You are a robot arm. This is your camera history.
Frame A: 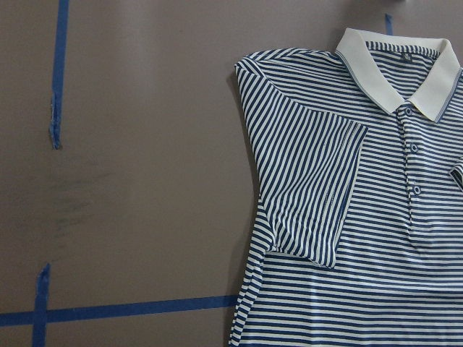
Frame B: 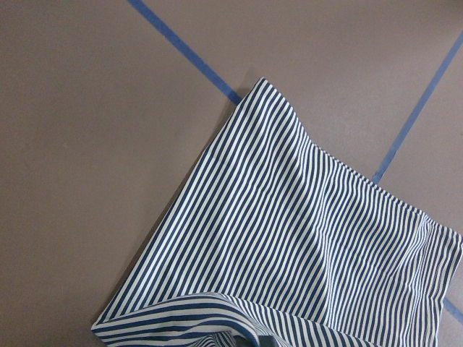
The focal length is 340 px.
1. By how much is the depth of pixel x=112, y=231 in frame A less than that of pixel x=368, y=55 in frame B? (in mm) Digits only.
89
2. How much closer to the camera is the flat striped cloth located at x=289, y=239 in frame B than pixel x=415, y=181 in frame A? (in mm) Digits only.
58
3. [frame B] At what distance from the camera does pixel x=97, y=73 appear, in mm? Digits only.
290
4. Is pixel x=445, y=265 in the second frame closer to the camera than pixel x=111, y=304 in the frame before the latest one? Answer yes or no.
no
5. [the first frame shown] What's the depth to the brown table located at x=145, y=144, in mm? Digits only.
331
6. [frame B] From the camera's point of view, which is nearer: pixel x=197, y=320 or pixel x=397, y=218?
pixel x=197, y=320
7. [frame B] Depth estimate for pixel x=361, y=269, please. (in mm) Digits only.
353
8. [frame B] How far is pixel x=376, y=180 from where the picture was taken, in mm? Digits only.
377
